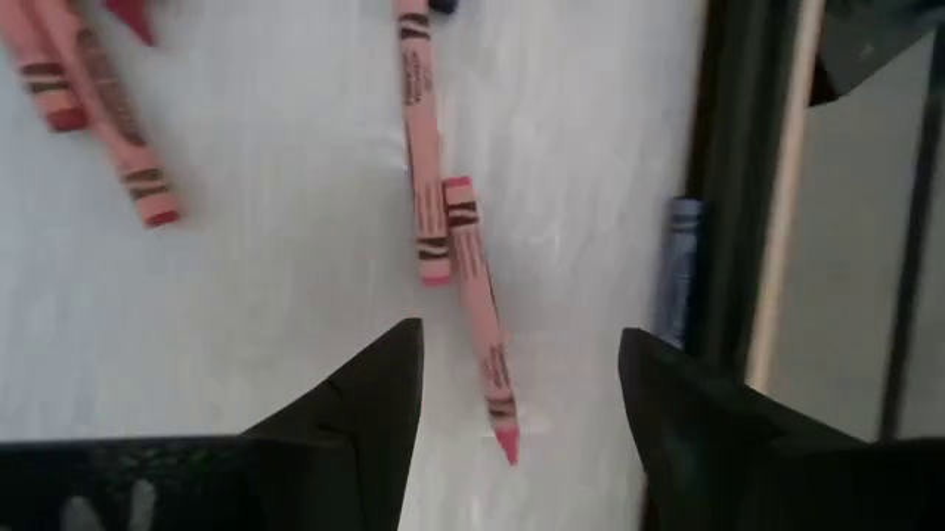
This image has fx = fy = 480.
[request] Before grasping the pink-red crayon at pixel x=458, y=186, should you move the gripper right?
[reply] no
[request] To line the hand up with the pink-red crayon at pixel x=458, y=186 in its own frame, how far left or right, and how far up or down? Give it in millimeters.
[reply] left: 16 mm, up: 29 mm
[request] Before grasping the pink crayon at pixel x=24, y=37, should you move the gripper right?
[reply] no
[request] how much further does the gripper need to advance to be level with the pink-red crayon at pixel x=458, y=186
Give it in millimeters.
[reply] 42 mm
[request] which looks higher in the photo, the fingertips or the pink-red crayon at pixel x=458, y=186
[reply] the pink-red crayon at pixel x=458, y=186
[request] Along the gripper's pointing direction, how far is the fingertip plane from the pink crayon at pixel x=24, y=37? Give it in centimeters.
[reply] 2.8 cm
